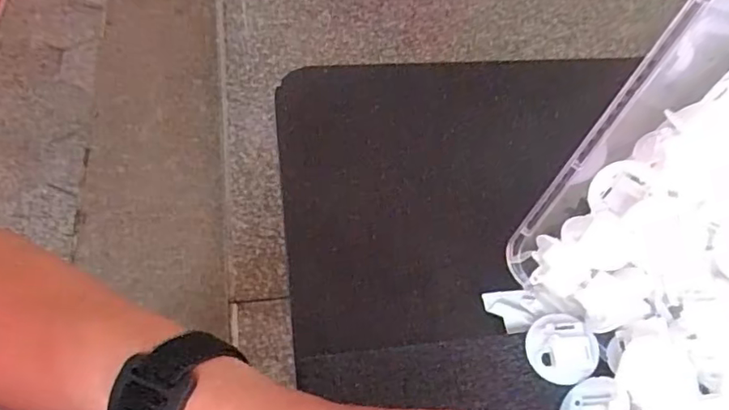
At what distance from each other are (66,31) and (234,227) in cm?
70.3

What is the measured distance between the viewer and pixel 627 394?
0.245 meters

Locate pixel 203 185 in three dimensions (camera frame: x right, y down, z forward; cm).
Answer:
(-34.6, -4.2, 120.9)

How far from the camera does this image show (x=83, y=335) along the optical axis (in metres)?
0.247

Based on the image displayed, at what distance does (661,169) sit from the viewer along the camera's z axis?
0.273 meters

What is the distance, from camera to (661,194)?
0.893 feet

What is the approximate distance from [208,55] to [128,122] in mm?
289

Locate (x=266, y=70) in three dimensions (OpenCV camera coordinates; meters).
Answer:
(-0.249, -0.337, 1.429)

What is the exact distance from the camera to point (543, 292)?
296 millimetres

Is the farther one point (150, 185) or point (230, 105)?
point (230, 105)

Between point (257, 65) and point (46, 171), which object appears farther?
point (257, 65)

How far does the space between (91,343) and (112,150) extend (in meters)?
1.092

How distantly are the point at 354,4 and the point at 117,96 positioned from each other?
0.693 metres

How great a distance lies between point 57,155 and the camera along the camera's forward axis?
120.5cm

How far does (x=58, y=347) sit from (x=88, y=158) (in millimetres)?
1087

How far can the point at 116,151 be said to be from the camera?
1.230m

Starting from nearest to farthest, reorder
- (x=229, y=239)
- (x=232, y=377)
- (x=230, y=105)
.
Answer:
(x=232, y=377) < (x=229, y=239) < (x=230, y=105)

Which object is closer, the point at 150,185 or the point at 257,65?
the point at 150,185

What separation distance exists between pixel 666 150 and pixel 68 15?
1529 millimetres

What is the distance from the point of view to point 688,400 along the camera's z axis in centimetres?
24.5

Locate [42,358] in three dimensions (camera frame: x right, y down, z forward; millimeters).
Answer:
(-144, 69, 248)

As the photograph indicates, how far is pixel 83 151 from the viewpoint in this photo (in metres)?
1.217

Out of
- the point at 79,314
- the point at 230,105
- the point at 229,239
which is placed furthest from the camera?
the point at 230,105
